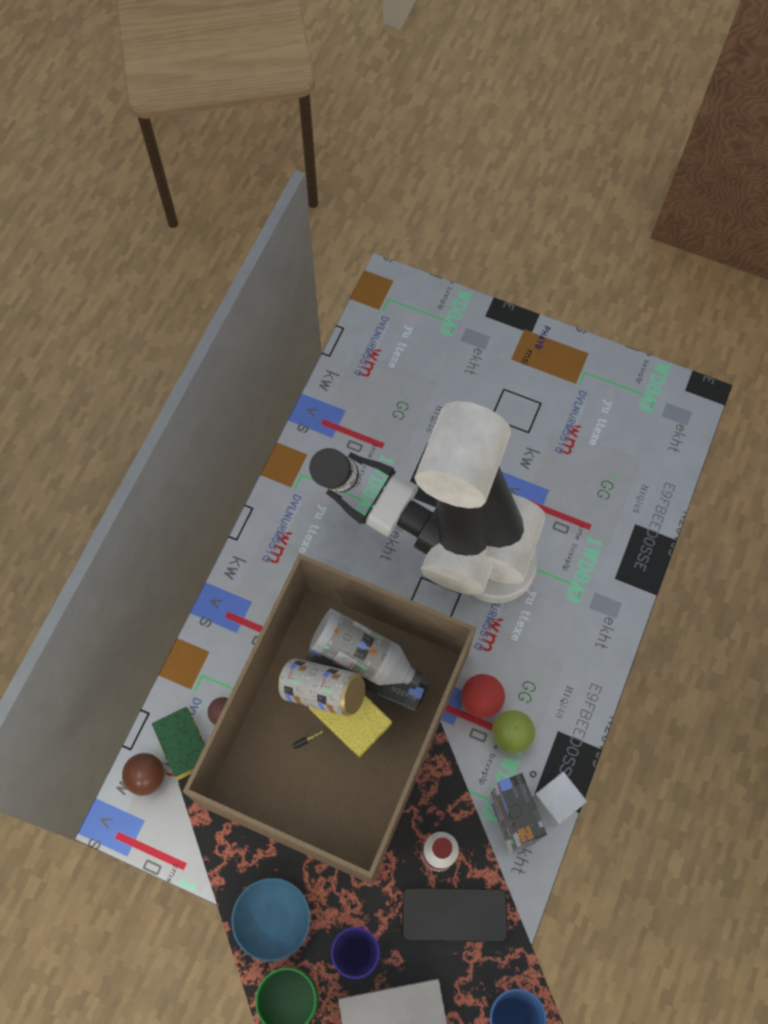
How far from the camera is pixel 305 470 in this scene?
6.685ft

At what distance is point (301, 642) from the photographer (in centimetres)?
192.1

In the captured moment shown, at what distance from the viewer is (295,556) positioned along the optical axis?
197.9cm

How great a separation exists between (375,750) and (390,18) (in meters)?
2.307

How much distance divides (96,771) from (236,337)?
2.962ft

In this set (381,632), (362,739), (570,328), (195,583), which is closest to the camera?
(362,739)

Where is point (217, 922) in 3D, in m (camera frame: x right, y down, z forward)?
(-0.354, 0.874, 2.443)

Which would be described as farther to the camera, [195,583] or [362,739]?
[195,583]

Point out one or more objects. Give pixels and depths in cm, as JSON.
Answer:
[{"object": "bottle", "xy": [440, 851], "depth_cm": 169.5}, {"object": "box", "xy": [516, 813], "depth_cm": 166.3}]

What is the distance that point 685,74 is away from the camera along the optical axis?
3271 mm

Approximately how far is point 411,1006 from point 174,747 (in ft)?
1.743

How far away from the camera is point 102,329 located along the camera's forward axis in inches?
116.57

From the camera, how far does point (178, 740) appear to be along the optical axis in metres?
1.828

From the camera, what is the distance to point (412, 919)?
1.759 m

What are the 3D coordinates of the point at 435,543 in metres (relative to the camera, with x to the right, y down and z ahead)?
(0.081, 0.049, 1.795)

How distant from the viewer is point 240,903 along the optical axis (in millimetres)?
1751

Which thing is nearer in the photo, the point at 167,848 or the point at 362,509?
the point at 167,848

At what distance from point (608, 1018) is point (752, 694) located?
77.7 cm
